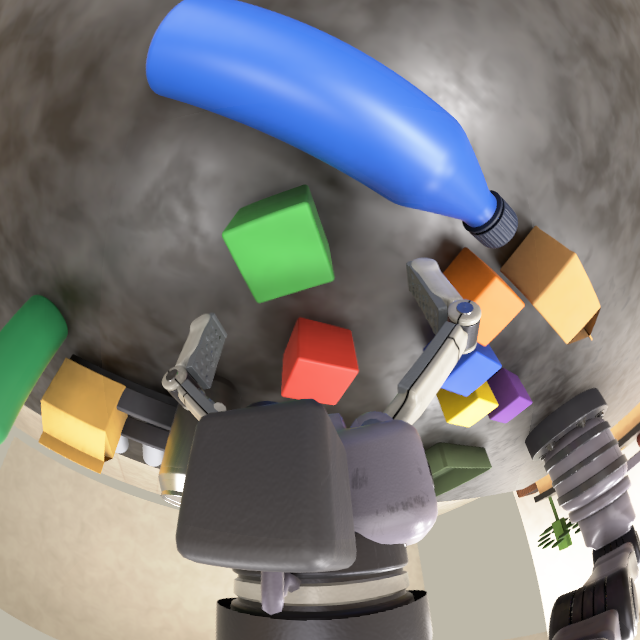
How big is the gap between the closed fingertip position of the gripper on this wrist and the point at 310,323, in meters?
0.079

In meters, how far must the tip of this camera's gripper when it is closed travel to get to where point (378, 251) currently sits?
0.075

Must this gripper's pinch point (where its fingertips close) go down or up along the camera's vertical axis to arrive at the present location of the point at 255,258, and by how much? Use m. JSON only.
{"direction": "up", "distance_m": 0.020}

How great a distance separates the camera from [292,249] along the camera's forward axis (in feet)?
0.422

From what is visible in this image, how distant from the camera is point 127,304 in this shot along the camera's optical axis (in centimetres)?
19.3

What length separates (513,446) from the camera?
45.4 centimetres

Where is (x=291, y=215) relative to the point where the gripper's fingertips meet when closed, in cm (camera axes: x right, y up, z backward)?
(-0.8, 3.7, 1.1)

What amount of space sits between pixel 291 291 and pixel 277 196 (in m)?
0.054

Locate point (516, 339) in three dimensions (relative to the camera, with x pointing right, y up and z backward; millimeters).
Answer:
(205, -20, -241)

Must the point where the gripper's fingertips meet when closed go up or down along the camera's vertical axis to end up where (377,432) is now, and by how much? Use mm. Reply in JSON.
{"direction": "down", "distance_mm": 33}

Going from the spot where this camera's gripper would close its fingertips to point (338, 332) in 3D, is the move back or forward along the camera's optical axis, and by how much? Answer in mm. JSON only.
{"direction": "forward", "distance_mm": 81}

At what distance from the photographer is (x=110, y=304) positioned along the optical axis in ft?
0.627

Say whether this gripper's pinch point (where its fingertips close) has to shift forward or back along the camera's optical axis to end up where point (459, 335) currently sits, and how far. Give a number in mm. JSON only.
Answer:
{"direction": "back", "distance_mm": 48}

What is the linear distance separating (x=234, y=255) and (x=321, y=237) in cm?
4.3

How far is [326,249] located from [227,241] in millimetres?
50

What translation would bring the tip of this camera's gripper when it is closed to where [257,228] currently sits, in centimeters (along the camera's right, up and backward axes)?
(-2.4, 3.2, 0.8)

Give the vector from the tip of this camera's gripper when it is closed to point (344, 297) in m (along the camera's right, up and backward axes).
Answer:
(0.023, 0.006, -0.072)

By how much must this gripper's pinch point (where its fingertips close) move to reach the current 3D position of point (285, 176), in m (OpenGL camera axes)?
(-0.015, 0.072, -0.016)

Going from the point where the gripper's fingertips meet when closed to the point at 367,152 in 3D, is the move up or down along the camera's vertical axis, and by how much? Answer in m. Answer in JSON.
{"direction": "up", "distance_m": 0.056}

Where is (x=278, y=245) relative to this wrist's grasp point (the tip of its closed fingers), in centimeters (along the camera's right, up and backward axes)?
(-1.5, 2.5, 0.2)
